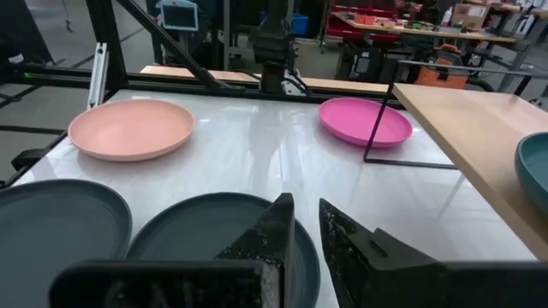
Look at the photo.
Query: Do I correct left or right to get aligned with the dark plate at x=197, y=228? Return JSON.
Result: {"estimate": "left"}
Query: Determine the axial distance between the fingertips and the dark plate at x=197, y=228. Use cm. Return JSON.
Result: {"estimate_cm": 18.3}
